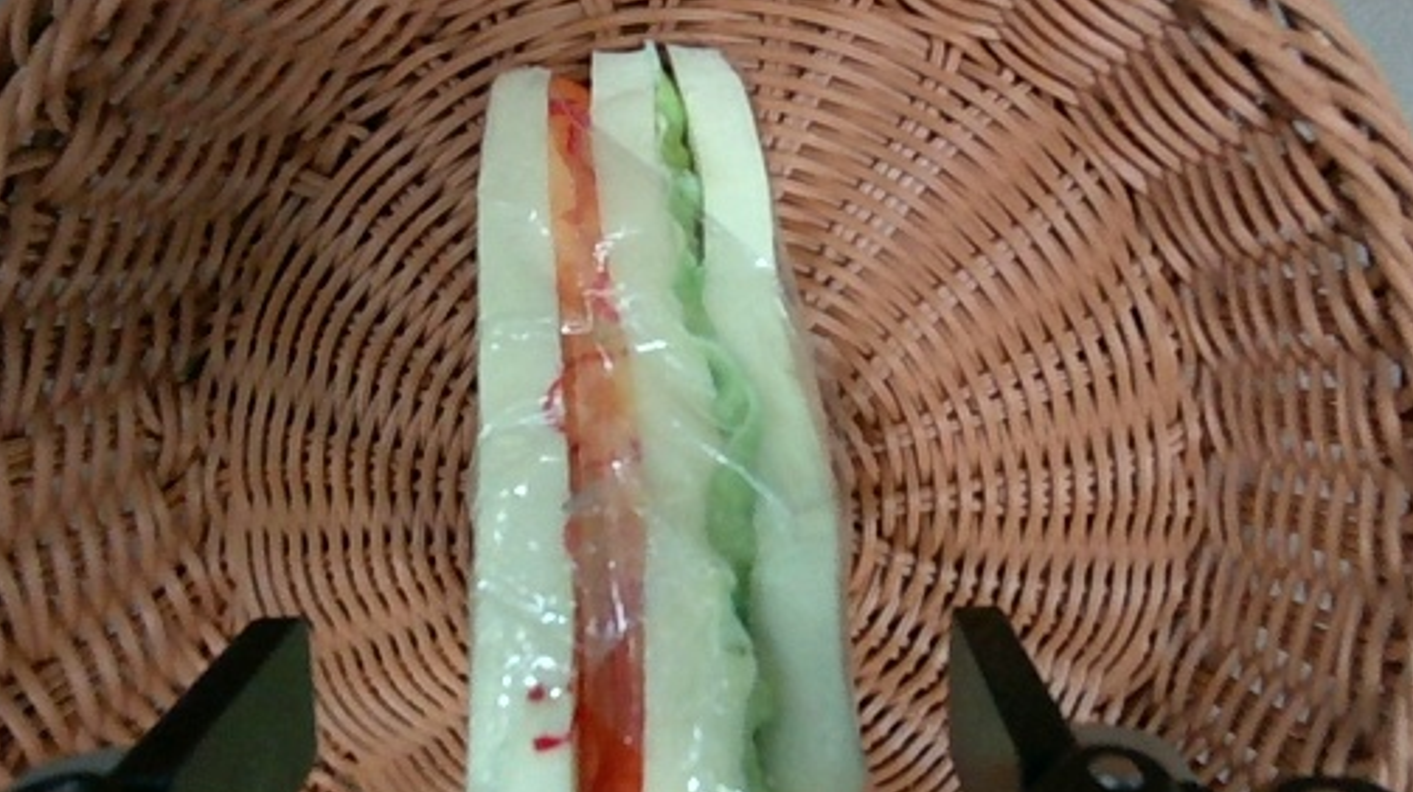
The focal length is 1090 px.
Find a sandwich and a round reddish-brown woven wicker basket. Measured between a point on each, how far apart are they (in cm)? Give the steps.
Sandwich: pixel (664, 734), depth: about 12.7 cm
Round reddish-brown woven wicker basket: pixel (1125, 237), depth: about 22.0 cm
Gap in the image plane: about 10.3 cm
Depth gap = 22.0 - 12.7 = 9.3 cm
Distance = sqrt(gap in the image plane^2 + depth gap^2) = sqrt(10.3^2 + 9.3^2) = 13.9 cm
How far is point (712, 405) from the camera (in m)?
0.153
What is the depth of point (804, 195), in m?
0.218
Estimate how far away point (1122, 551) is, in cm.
23.1
